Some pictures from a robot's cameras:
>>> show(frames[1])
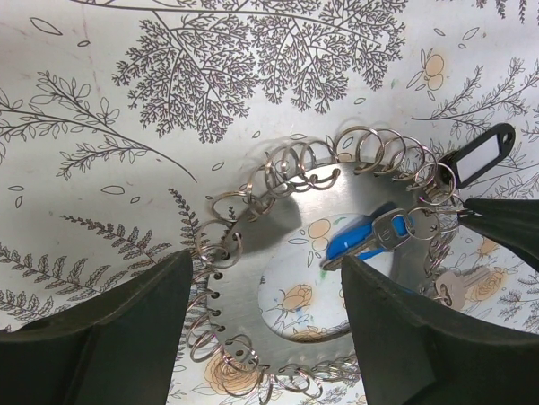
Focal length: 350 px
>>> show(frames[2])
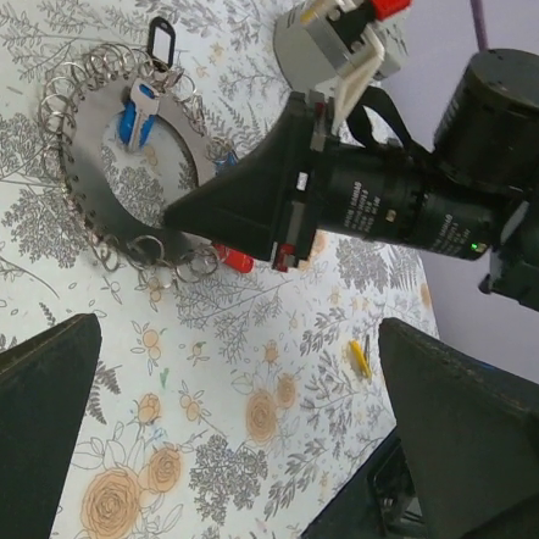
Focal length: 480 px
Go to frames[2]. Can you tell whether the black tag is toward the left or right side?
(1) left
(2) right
1
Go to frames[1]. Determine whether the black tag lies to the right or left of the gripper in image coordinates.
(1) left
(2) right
2
